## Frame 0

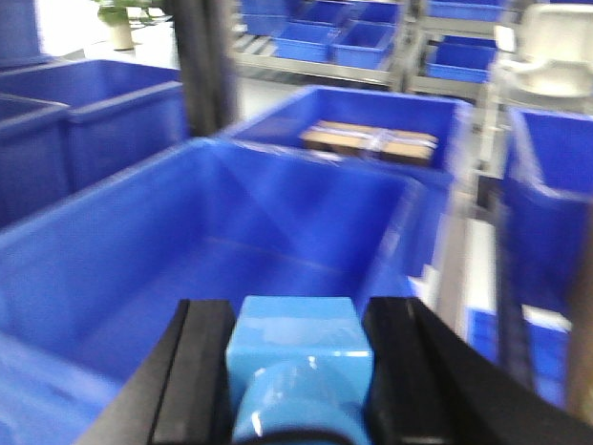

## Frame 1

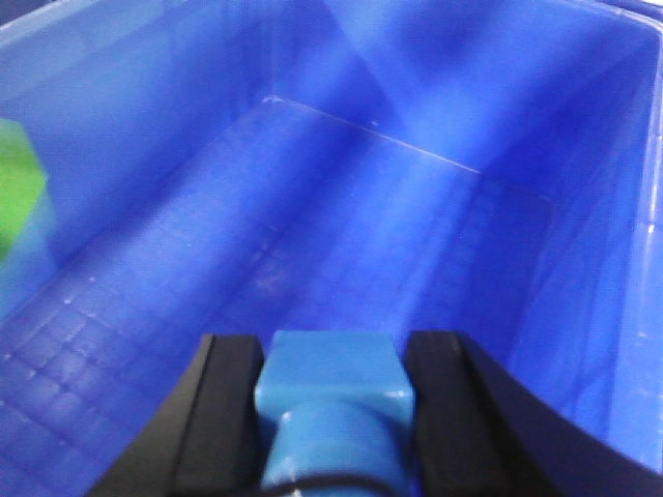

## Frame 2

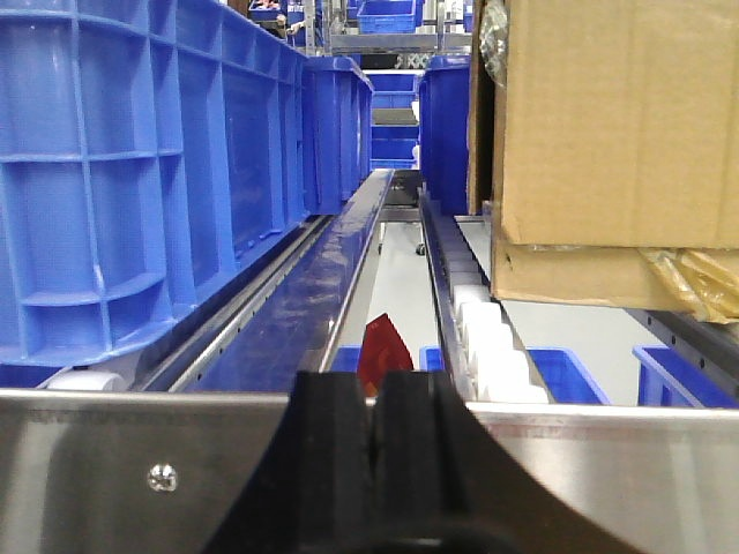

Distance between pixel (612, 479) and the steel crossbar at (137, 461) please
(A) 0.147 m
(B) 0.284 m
A
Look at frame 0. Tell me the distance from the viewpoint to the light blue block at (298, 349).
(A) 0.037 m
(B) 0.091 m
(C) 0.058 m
B
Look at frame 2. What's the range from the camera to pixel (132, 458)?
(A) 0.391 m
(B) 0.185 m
B
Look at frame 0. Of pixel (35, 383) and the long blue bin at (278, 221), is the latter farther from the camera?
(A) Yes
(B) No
A
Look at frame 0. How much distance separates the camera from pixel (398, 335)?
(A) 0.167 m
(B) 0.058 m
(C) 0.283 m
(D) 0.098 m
D
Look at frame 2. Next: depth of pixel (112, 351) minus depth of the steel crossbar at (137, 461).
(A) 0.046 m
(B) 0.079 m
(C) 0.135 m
A
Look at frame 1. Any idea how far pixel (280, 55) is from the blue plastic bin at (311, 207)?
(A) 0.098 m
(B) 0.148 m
B
